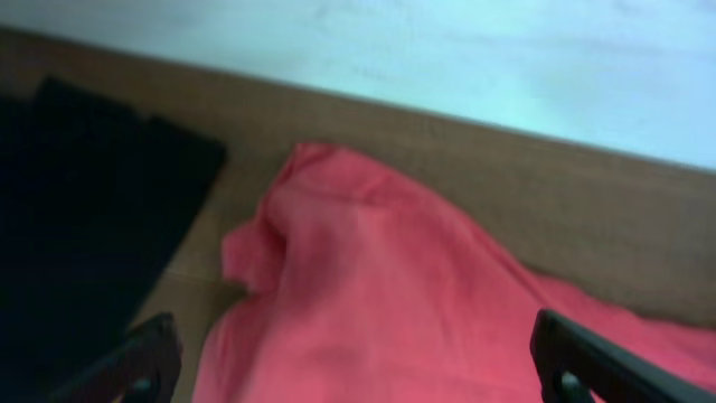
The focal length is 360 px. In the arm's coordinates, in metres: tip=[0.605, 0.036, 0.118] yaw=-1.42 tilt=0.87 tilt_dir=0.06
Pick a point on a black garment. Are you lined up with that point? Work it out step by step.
Black garment: at (107, 174)
Where the gripper would land if lowered vertically: (334, 345)
Offset right in the image ≈ -0.142 m
Offset up in the image ≈ 0.094 m
Image right, in the arm's axes = (cos(yaw), sin(yaw)) = (cos(-1.42), sin(-1.42)) = (0.150, -0.989)
Image up, in the arm's axes = (-sin(yaw), cos(yaw)) = (0.989, 0.150)
Move = offset right × image right + offset up × image up = -0.142 × (0.150, -0.989) + 0.094 × (0.989, 0.150) = (0.072, 0.155) m
New position = tip + move = (0.605, 0.036) + (0.072, 0.155) = (0.677, 0.191) m
Length of the move = √(0.072² + 0.155²) = 0.171 m
Lined up (within 0.02 m)? 0.171 ≥ 0.02, so no
